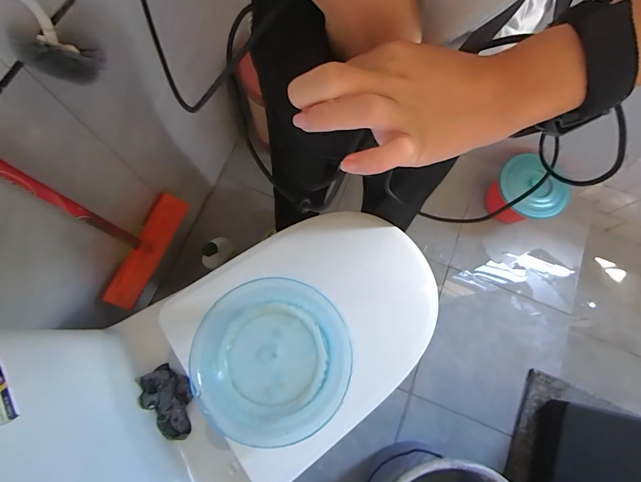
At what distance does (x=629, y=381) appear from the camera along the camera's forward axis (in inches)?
48.39

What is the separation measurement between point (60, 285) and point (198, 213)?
0.498 m

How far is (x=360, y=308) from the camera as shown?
67.8 cm

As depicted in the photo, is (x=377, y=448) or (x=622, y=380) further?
(x=622, y=380)

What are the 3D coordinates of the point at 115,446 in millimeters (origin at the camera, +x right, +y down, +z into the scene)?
(-319, 318, 549)

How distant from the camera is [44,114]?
1.721ft

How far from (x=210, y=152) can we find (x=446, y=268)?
0.816 m

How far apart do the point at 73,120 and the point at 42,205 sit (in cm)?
15.5

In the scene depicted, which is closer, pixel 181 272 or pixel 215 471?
pixel 215 471

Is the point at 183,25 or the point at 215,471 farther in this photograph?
the point at 183,25

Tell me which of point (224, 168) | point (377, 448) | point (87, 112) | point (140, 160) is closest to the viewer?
point (87, 112)

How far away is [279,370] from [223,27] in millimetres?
716

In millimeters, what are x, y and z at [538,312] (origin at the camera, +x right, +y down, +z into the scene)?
(677, 223, 1100)

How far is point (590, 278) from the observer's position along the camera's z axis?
1.322 m

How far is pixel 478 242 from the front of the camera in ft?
3.828

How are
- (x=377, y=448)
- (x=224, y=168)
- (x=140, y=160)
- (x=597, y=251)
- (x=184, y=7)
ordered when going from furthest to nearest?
(x=597, y=251) → (x=224, y=168) → (x=377, y=448) → (x=140, y=160) → (x=184, y=7)

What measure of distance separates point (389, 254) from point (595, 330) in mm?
1040

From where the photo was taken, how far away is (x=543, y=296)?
111.9cm

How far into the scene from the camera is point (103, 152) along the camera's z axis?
26.24 inches

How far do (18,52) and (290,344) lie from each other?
566 millimetres

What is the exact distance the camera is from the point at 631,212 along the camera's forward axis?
1.238 metres

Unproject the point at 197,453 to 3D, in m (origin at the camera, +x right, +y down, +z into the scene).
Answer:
(-0.211, 0.364, 0.607)

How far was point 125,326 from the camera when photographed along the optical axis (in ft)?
2.145
